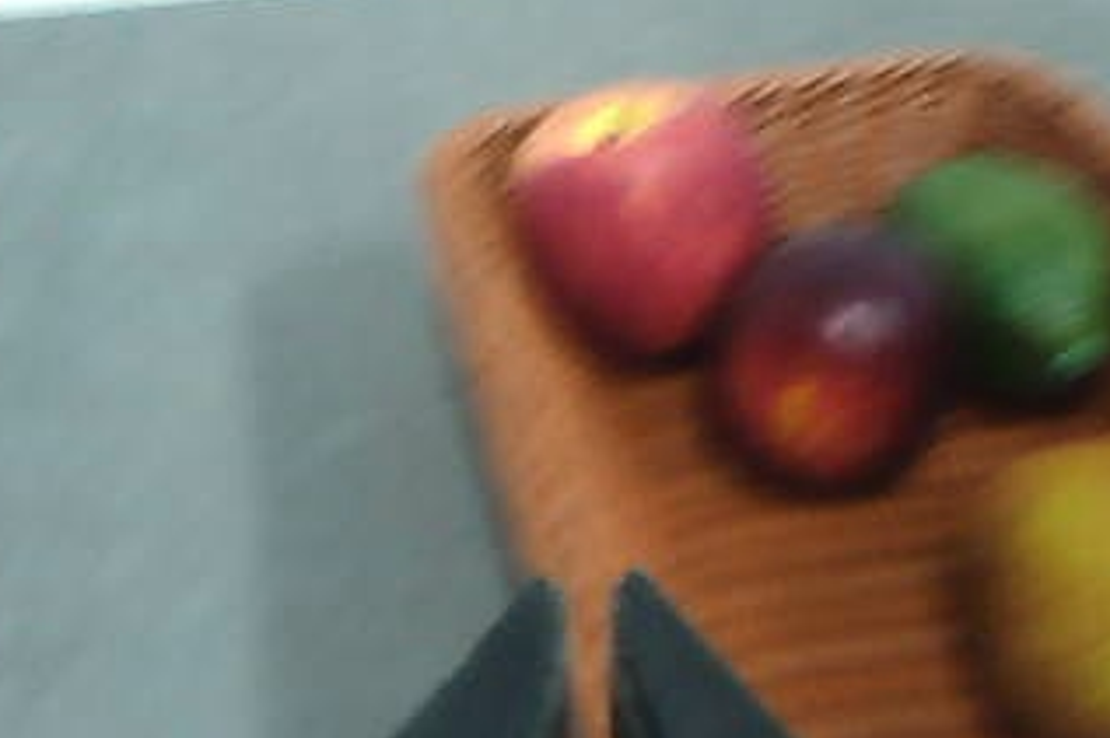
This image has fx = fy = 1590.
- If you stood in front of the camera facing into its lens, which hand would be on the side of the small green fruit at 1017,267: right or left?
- Left
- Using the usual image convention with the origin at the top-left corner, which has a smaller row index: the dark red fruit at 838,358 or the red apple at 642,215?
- The red apple
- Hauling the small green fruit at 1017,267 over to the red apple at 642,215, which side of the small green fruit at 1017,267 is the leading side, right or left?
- Left
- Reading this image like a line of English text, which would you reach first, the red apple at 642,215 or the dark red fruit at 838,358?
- The red apple
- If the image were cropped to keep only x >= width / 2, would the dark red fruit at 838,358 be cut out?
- No
